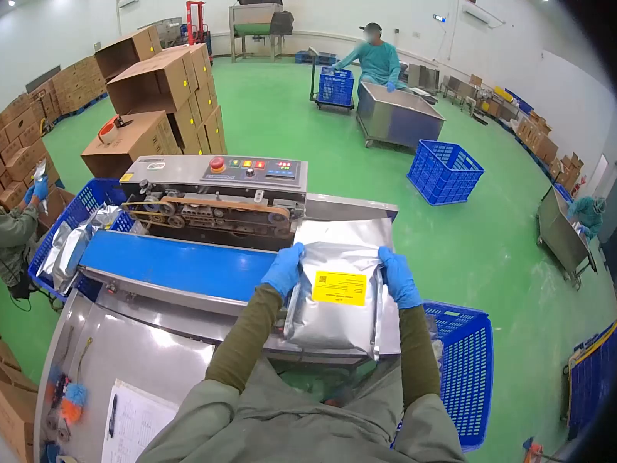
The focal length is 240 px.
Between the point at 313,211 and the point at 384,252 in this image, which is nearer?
the point at 384,252

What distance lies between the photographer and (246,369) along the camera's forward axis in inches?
13.57

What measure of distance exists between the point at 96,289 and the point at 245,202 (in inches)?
24.71

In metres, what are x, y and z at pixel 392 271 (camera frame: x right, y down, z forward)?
(0.170, 0.078, 0.452)

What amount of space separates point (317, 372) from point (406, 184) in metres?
1.77

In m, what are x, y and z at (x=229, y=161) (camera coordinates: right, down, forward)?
(-0.210, -0.192, 0.596)

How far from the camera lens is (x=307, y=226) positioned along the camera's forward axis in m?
0.57

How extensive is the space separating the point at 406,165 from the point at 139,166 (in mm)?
2240

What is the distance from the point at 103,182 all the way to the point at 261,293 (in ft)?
3.70

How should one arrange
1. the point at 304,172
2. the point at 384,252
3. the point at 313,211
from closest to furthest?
the point at 384,252 → the point at 304,172 → the point at 313,211

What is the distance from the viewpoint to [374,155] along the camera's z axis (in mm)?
2305

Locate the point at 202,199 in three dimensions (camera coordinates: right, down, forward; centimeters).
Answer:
(-25.7, -7.9, 53.7)

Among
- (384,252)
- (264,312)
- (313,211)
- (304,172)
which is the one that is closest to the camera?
(264,312)

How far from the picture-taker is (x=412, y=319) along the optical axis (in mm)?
407

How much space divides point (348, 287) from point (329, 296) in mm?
39

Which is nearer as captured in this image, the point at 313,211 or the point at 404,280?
the point at 404,280

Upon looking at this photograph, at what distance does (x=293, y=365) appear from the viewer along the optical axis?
35.40 inches

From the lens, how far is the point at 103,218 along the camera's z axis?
80.3 cm

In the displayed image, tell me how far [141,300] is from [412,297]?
751mm

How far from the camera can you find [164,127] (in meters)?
0.90

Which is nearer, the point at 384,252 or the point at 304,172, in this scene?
the point at 384,252

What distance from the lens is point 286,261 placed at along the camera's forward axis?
1.514 ft

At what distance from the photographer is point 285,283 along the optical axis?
1.441 ft
